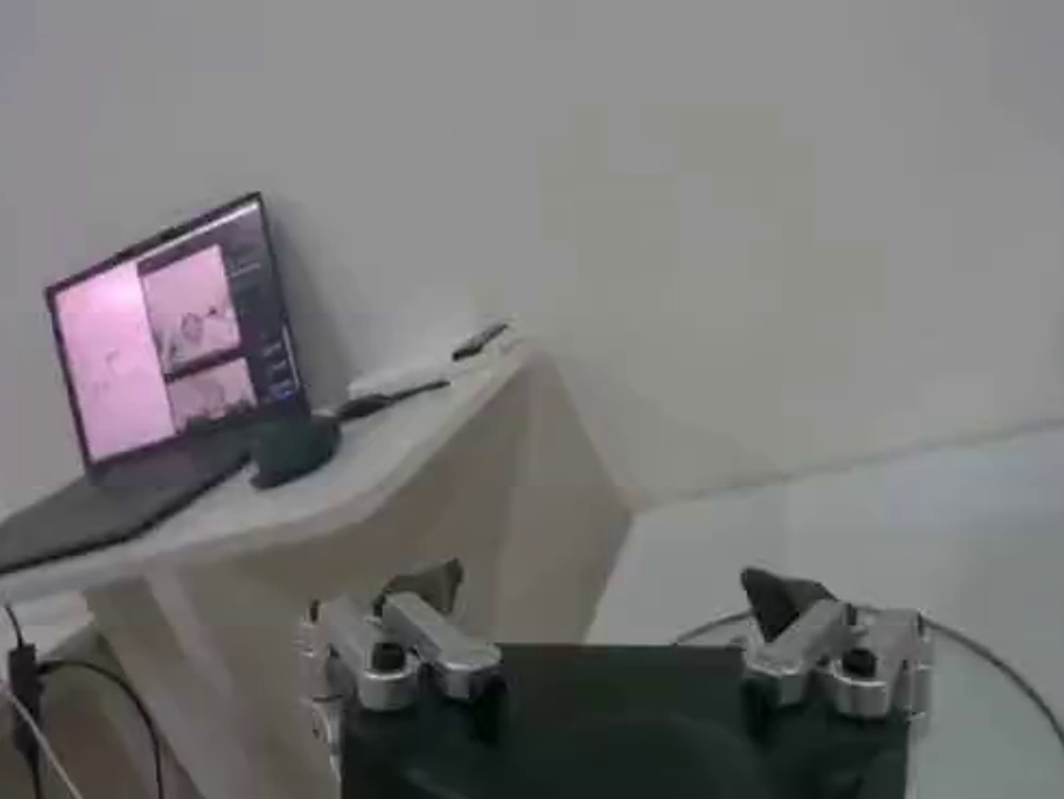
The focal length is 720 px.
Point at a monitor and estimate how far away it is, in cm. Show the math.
Location: (170, 320)
Opposite edges: (148, 239), (199, 429)
Span in the image = sqrt((199 - 148)^2 + (429 - 239)^2) = 197 px
Actual span ≈ 23.6 cm
Distance = focal length * actual span / span in the image = 720 * 23.6 / 197 = 86.3 cm
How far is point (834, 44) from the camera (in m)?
0.588
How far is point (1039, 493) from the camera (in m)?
0.543
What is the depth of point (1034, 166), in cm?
57.4
